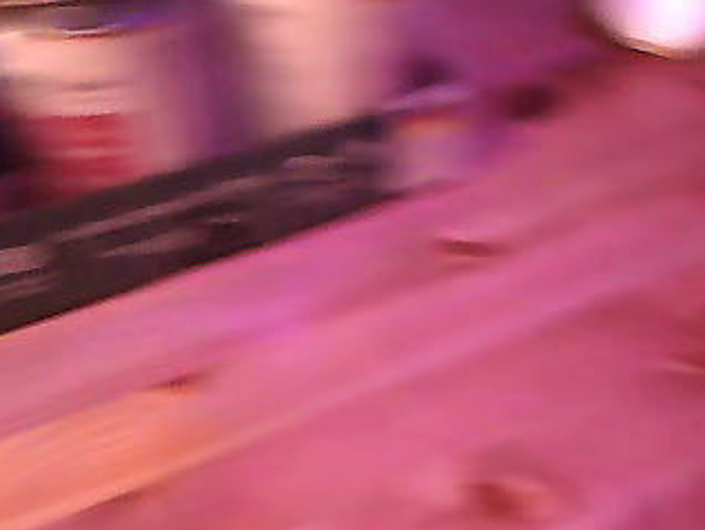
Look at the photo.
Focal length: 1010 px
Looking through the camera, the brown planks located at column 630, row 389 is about 404 millimetres away.
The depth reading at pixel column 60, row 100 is 402 millimetres.
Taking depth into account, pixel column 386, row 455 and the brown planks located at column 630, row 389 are 106 millimetres apart.
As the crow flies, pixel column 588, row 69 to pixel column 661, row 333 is 225 millimetres.
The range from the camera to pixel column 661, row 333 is 428 millimetres.
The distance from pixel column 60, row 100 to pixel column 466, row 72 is 269 millimetres.
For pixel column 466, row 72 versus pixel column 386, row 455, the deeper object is pixel column 466, row 72.
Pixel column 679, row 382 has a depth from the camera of 405 millimetres.
